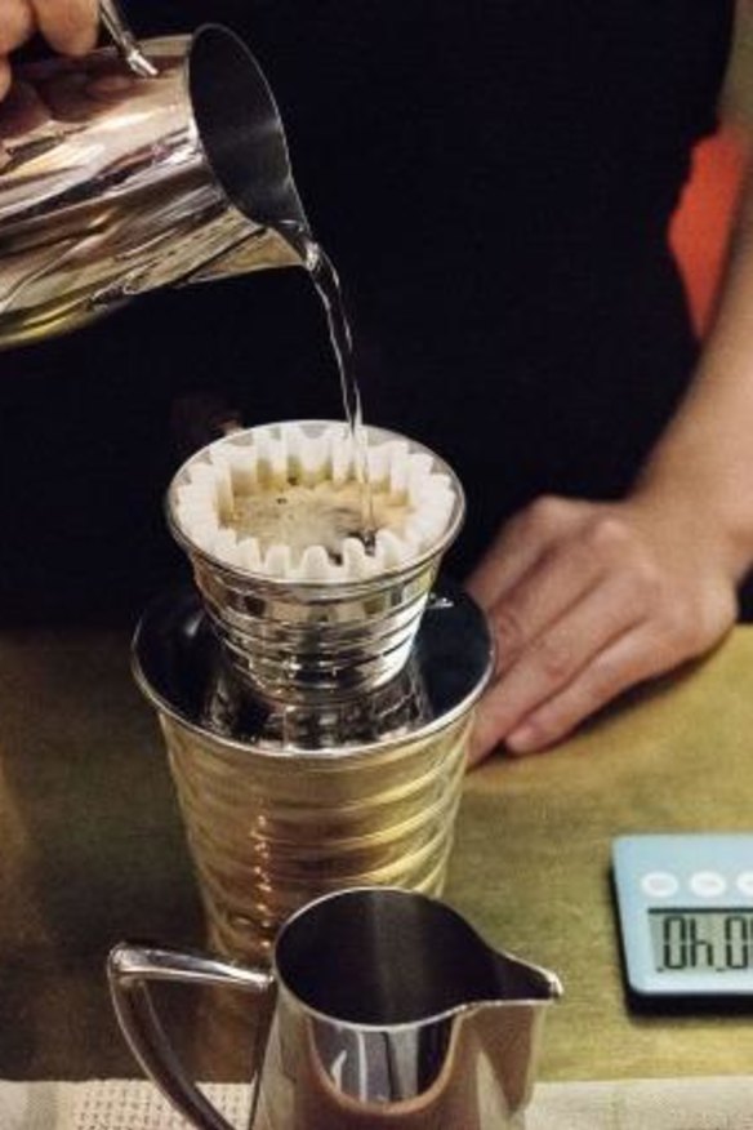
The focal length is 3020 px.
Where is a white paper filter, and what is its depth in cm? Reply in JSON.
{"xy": [312, 470], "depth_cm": 106.2}
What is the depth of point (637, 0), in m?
1.404
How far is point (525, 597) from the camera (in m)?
1.261
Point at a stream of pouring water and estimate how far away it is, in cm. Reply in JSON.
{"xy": [346, 372], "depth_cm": 107.6}
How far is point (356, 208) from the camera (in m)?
1.418
